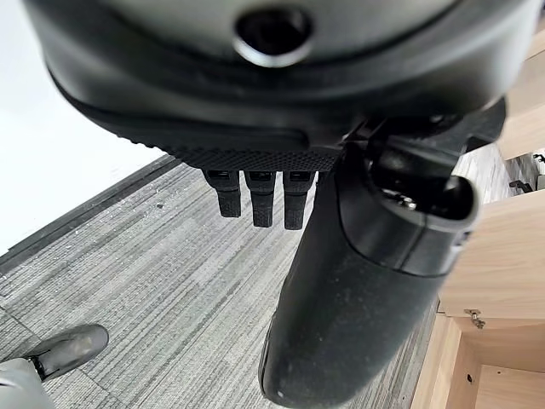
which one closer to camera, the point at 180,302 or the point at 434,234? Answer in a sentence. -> The point at 434,234 is in front.
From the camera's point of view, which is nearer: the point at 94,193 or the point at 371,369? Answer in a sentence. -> The closer one is the point at 371,369.
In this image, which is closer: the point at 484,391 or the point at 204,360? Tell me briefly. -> Closer: the point at 204,360
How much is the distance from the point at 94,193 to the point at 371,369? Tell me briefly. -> Somewhere around 24 in.
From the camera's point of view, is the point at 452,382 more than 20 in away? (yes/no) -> Yes
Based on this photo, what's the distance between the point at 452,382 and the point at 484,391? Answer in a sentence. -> My estimate is 9 in.
